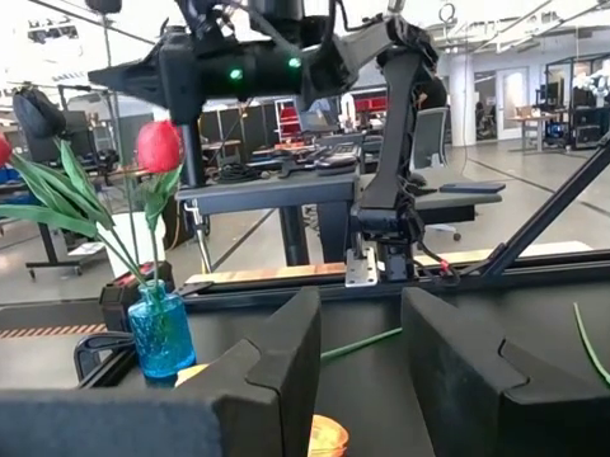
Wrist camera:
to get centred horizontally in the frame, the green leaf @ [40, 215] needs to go right.
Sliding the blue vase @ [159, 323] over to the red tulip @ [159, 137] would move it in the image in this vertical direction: up.
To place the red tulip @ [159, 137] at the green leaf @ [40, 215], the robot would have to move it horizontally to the left in the image.
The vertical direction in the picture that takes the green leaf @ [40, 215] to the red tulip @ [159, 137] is up.
